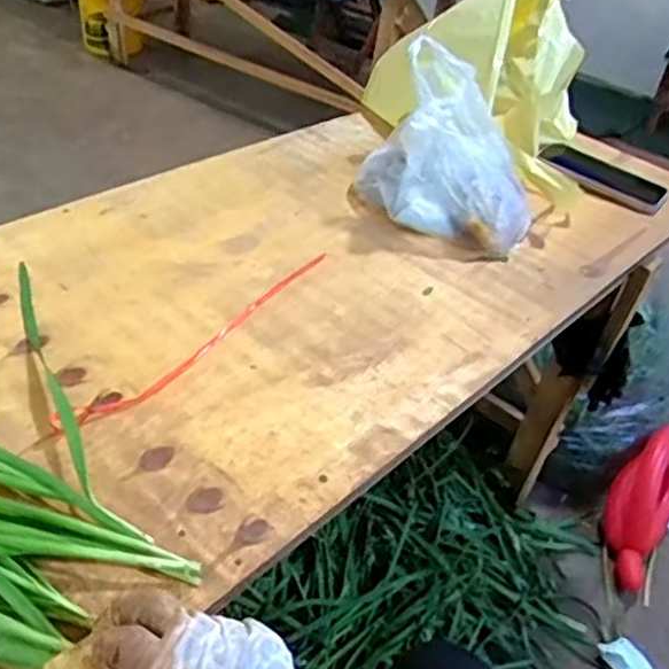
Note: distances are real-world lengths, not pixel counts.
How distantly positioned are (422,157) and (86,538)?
20.25 inches

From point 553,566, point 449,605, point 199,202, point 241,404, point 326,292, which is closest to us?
point 241,404

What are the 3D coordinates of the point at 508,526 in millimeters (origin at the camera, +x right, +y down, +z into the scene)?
(292, 321, 1247)

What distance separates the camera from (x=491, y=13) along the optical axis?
97.6cm

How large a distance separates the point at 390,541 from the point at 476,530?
0.185 metres

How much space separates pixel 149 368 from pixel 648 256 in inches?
22.71

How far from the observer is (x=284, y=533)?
484 millimetres

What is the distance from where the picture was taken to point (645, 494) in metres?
1.287

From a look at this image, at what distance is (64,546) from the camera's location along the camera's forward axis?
435mm

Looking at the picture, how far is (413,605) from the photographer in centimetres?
103.6

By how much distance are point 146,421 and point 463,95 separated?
0.505 metres

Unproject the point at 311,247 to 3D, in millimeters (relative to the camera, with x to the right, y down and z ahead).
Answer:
(-24, -92, 768)

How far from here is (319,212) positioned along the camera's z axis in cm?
82.2

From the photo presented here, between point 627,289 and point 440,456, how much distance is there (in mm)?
460

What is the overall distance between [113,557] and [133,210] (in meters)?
0.440

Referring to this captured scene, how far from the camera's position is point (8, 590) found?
0.408m

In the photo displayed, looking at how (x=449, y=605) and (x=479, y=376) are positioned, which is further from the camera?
(x=449, y=605)

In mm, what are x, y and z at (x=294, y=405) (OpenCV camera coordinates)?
(-32, 56, 579)

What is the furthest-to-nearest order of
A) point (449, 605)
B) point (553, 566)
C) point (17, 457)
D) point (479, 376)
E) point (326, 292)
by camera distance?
point (553, 566)
point (449, 605)
point (326, 292)
point (479, 376)
point (17, 457)

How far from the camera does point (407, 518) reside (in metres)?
1.122

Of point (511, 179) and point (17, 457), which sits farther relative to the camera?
point (511, 179)

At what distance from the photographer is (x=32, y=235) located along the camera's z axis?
2.337 feet

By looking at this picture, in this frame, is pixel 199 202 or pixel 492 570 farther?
pixel 492 570
